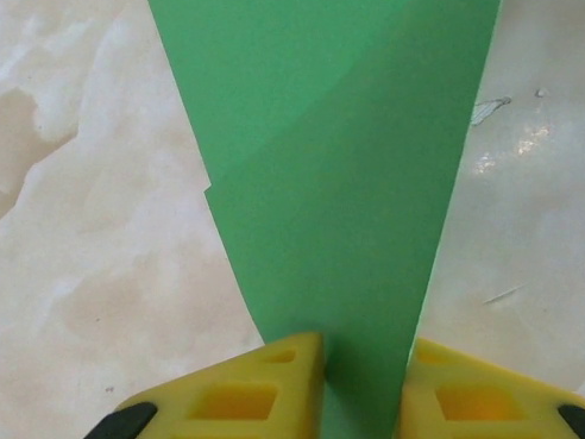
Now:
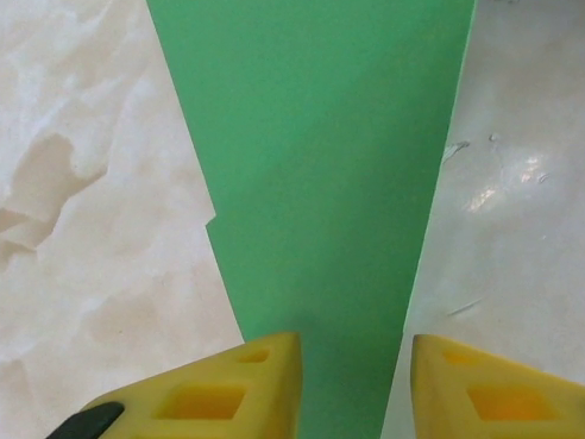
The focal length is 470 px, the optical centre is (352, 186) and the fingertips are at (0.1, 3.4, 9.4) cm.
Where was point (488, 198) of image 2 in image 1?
[533, 165]
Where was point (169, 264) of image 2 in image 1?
[153, 242]
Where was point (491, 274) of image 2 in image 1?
[536, 256]
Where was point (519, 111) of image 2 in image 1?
[572, 60]
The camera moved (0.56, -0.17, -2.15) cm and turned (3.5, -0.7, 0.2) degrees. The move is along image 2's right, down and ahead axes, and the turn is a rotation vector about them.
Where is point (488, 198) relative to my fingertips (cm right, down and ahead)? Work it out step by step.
Match in image 1: (533, 165)
Lens distortion: small
Without the rotation = (533, 165) rotated by (-3.5, 0.7, -0.2) degrees = (539, 193)
Parallax in x = 539 - 488 = 51 px
Pixels from centre = 539 - 352 = 187 px
Depth = (focal length × move right - pixels from centre × move ahead) / parallax = (470 × 0.56 - 187 × (-2.15)) / 51 = (263.2 - (-402.05)) / 51 = 665.25 / 51 = 13.0 cm
Right of the camera = (x - centre x) × depth / focal length = (488 - 352) × 13.0 / 470 = 3.8 cm
Down from the camera = (y - centre y) × depth / focal length = (198 - 186) × 13.0 / 470 = 0.3 cm
Offset = (right, down, depth) - fingertips = (3.8, 0.3, 13.0) - (0.1, 3.4, 9.4) = (3.7, -3.1, 3.6) cm
Would closing now pinch that exact spot? no
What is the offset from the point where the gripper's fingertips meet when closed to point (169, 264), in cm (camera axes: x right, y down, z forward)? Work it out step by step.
Match in image 1: (153, 242)
Lens distortion: small
Without the rotation = (153, 242) rotated by (-3.5, 0.7, -0.2) degrees = (158, 272)
Parallax in x = 158 - 169 = -11 px
Pixels from centre = 158 - 352 = -194 px
Depth = (focal length × move right - pixels from centre × move ahead) / parallax = (470 × 0.56 - (-194) × (-2.15)) / (-11) = (263.2 - 417.1) / (-11) = -153.9 / (-11) = 14.0 cm
Right of the camera = (x - centre x) × depth / focal length = (169 - 352) × 14.0 / 470 = -5.5 cm
Down from the camera = (y - centre y) × depth / focal length = (264 - 186) × 14.0 / 470 = 2.3 cm
Offset = (right, down, depth) - fingertips = (-5.5, 2.3, 14.0) - (0.1, 3.4, 9.4) = (-5.6, -1.1, 4.6) cm
Would closing now pinch that exact spot? no
